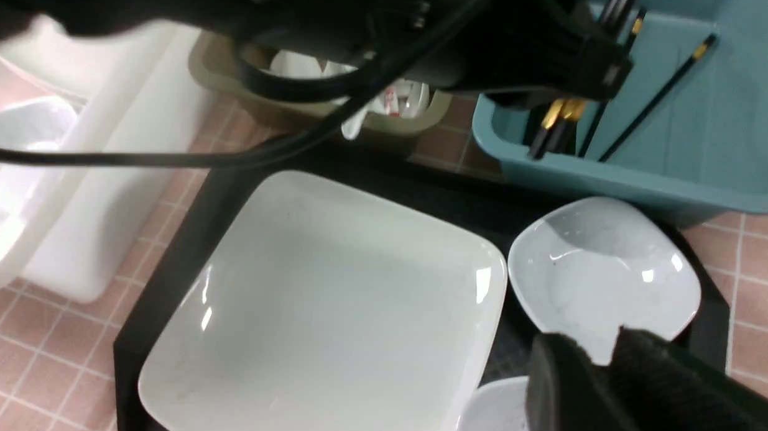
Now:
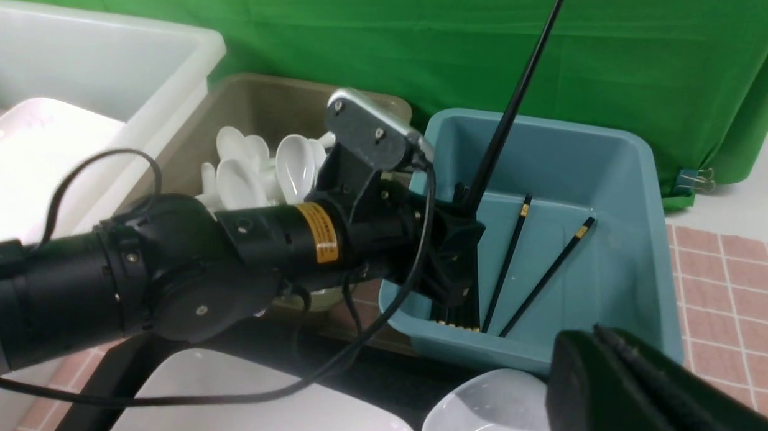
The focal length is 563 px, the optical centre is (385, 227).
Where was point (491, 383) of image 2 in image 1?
[583, 211]
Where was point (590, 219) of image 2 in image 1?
[711, 37]
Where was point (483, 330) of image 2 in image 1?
[579, 155]
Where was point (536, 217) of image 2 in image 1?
[649, 35]
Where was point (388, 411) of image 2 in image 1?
[476, 234]
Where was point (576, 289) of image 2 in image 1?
[686, 115]
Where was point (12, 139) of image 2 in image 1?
out of view
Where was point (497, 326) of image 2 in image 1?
[596, 152]
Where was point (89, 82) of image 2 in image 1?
out of view
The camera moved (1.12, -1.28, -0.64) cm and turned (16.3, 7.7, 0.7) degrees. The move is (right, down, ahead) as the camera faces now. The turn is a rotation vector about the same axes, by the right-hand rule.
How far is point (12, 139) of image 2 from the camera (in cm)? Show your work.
Same point in image 1: out of view, so can't triangulate
Estimated depth ≈ 65.5 cm
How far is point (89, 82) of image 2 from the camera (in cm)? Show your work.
Same point in image 1: out of view, so can't triangulate
Estimated depth ≈ 68.1 cm
